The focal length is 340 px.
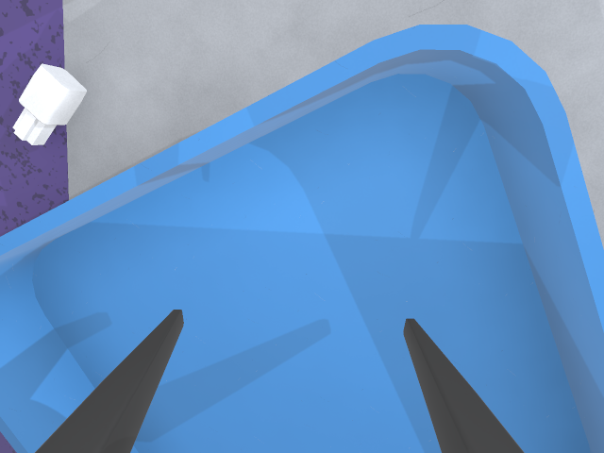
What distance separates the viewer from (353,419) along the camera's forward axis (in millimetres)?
191

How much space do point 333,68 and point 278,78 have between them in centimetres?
5.5

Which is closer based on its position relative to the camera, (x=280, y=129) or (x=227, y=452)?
(x=280, y=129)

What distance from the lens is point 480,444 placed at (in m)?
0.091

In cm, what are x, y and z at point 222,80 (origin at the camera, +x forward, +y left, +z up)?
(15.2, 3.6, 6.6)

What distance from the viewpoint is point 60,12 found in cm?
15.4

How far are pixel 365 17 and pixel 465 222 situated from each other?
3.82 inches

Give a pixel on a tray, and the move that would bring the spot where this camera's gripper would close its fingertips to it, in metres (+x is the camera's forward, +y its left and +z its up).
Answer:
(329, 264), offset (0.020, -0.017, 0.022)

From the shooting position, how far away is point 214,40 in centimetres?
14.8

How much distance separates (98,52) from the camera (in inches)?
6.15

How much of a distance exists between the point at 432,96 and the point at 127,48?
13.7cm

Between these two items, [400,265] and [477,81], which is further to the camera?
[400,265]

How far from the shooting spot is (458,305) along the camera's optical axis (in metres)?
0.164

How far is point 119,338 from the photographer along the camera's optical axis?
19.6 centimetres

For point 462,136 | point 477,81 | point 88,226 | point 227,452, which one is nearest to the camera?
point 477,81

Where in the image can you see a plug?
(47, 103)

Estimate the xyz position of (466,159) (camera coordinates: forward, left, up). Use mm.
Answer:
(145, -71, 29)

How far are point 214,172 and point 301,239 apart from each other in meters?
0.052

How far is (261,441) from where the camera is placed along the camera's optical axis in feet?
0.668
